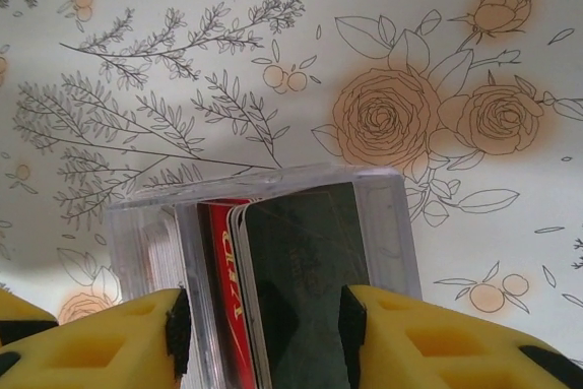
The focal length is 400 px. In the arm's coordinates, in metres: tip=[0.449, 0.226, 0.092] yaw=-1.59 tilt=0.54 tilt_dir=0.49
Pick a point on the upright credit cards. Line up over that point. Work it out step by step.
Upright credit cards: pixel (288, 256)
Going straight down, the gripper lands at: (276, 292)
Offset right in the picture ≈ 0.003 m
Offset up in the picture ≈ 0.009 m
Picture right, in the arm's axes = (cos(yaw), sin(yaw)) = (cos(-1.59), sin(-1.59)) = (-0.019, -1.000)
Picture up, in the arm's axes = (-sin(yaw), cos(yaw)) = (1.000, -0.019)
Move = offset right · picture right + offset up · picture up = 0.003 · (-0.019, -1.000) + 0.009 · (1.000, -0.019) = (0.009, -0.003) m
New position = tip + move = (0.449, 0.226) + (0.009, -0.003) = (0.458, 0.223) m
Length of the move = √(0.009² + (-0.003)²) = 0.009 m
Already lined up (within 0.02 m)? 0.009 < 0.02, so yes
